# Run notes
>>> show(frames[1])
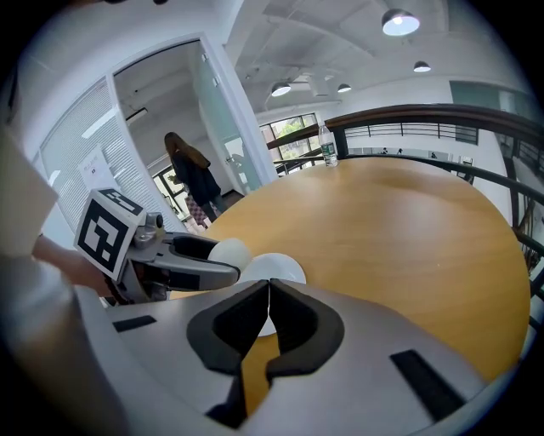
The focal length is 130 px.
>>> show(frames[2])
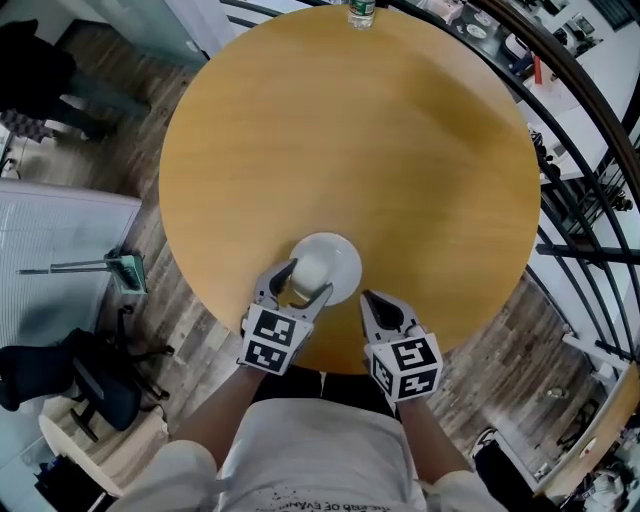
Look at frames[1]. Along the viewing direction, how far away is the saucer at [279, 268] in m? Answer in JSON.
{"estimate_m": 0.229}
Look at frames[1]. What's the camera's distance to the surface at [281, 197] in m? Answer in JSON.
{"estimate_m": 0.507}
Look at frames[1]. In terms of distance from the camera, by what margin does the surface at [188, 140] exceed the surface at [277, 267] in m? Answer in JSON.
{"estimate_m": 2.776}
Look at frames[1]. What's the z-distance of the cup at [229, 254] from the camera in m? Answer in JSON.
{"estimate_m": 0.157}
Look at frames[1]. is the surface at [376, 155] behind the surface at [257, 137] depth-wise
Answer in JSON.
{"estimate": false}
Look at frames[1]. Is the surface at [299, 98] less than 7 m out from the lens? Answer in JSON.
{"estimate": true}
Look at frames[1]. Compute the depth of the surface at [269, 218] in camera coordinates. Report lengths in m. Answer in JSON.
{"estimate_m": 0.409}
